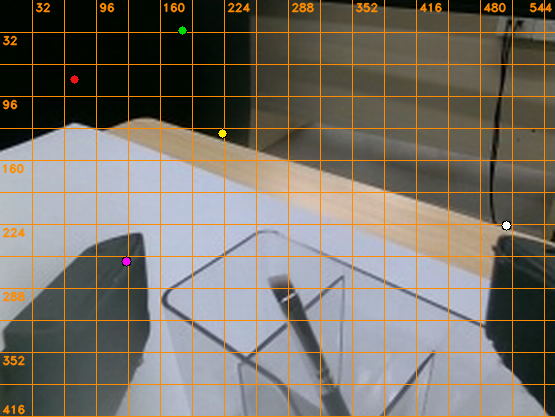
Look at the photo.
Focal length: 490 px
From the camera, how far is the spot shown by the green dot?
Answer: Roughly 133.4 cm from the viewpoint.
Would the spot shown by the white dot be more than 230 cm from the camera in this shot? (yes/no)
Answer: No
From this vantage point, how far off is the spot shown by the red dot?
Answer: 123.5 cm or so.
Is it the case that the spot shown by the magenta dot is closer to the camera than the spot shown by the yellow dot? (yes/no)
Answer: Yes
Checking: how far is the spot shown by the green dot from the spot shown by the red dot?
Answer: About 31.4 cm.
